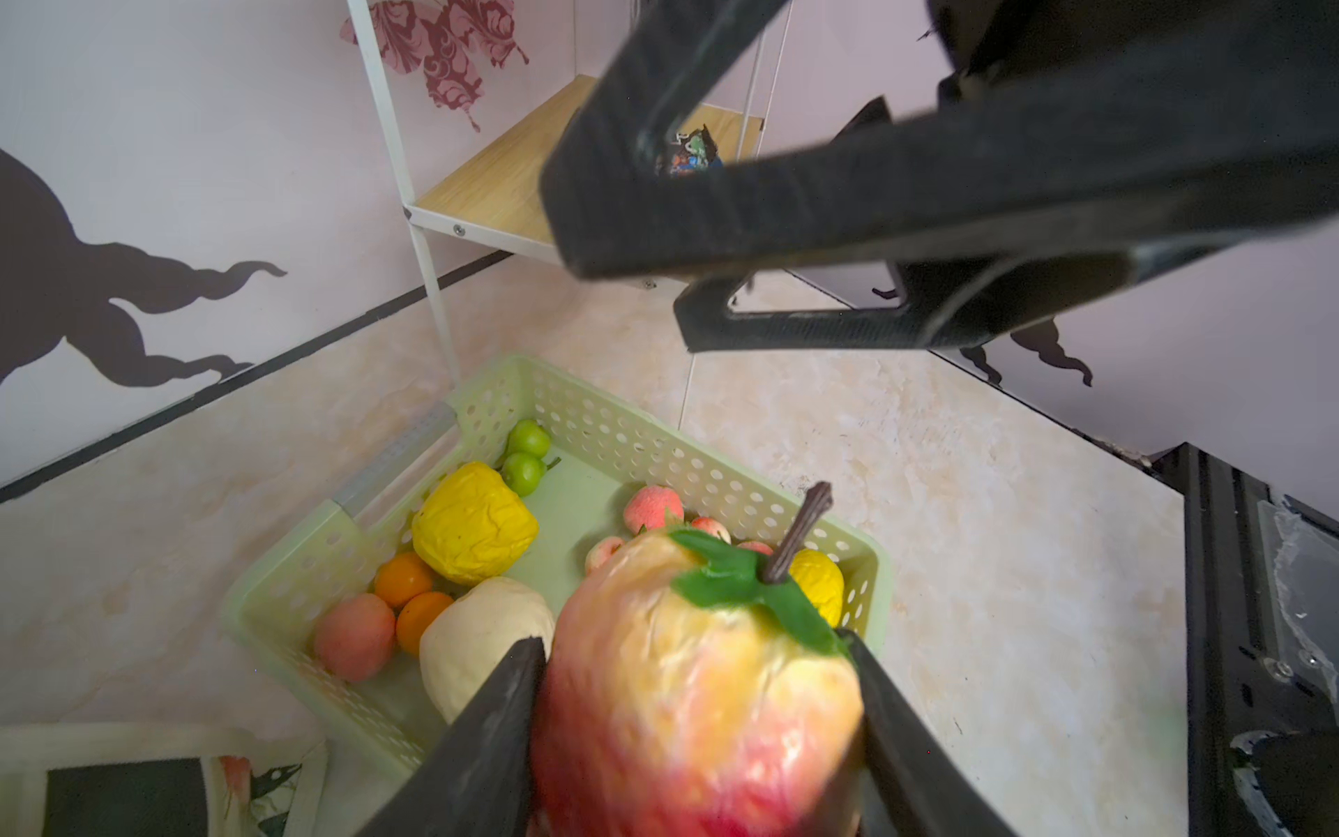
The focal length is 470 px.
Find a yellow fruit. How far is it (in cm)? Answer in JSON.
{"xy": [476, 527], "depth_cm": 28.1}
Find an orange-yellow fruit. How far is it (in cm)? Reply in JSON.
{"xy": [425, 600], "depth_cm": 27.9}
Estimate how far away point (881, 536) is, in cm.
38.2
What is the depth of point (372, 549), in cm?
28.3
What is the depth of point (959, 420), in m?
0.476
